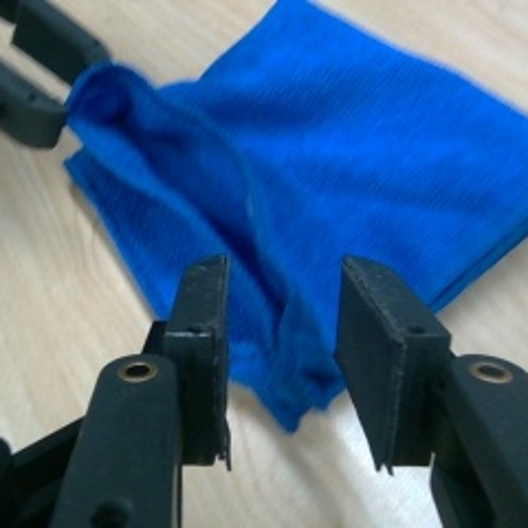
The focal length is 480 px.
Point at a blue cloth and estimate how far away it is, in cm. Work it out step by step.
Position in the image: (291, 161)
Edges: (144, 292), (419, 58)
Size in pixels = sqrt((419 - 144)^2 + (292 - 58)^2) = 361 px
Real size ≈ 13.7 cm
Depth = focal length * real size / size in pixels = 480 * 13.7 / 361 = 18.2 cm
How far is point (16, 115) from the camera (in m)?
0.140
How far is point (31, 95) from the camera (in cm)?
13.9
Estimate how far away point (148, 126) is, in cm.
18.4
